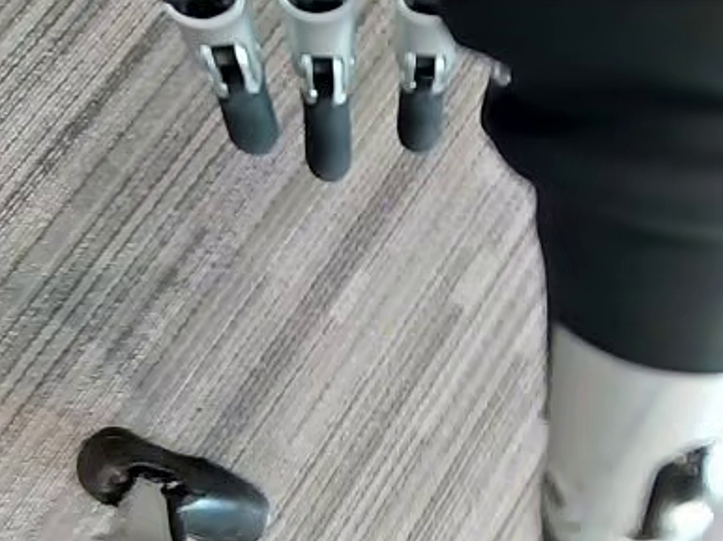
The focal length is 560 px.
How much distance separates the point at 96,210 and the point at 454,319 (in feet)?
1.35

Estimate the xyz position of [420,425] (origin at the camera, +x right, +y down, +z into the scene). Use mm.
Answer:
(73, 188, 688)

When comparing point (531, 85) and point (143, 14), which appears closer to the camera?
point (531, 85)

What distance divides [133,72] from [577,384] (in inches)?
23.40

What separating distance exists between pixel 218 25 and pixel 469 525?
715mm

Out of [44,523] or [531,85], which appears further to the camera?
[44,523]

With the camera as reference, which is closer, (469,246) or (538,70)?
(538,70)

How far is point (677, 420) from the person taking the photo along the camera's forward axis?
0.243 ft

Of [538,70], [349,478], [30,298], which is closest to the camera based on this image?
[538,70]

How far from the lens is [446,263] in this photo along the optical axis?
68.9 centimetres

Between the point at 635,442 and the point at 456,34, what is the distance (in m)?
0.06

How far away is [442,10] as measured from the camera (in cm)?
6.0

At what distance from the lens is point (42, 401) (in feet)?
1.84

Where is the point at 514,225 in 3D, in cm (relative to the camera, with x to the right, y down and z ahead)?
(19.8, -5.9, 71.9)

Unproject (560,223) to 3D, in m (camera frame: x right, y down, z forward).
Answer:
(0.023, -0.005, 0.064)

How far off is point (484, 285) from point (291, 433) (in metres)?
0.29

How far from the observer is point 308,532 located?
2.132 ft

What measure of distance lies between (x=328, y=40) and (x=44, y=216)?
48.6 cm

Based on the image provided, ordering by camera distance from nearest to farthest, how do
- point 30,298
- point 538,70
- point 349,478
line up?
point 538,70 → point 30,298 → point 349,478

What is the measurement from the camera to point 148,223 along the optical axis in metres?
0.58

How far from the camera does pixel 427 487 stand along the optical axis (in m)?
0.70

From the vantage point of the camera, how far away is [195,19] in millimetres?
136

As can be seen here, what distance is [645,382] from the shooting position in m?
0.07
